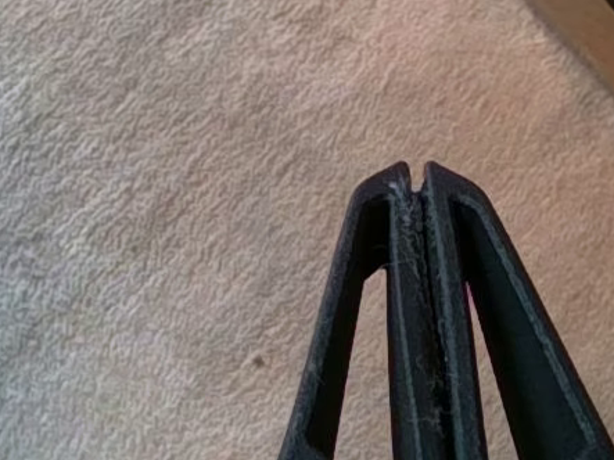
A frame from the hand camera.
how far is it the spot at (300, 237) to the spot at (381, 72)
I need it in millimetres. Just the number.
=> 141
how far is it the spot at (465, 65) to the spot at (121, 82)
I need it in millimetres. Just the number.
=> 262
how far is it the spot at (67, 257) to the spot at (197, 453)
I need it in millimetres. Just the number.
=> 173
Camera distance of the spot at (465, 65)? I need it in millimetres. Just the number.
=> 692
How far off is the spot at (381, 72) from whoever took this picture? I need it in millimetres. Just the number.
=> 692
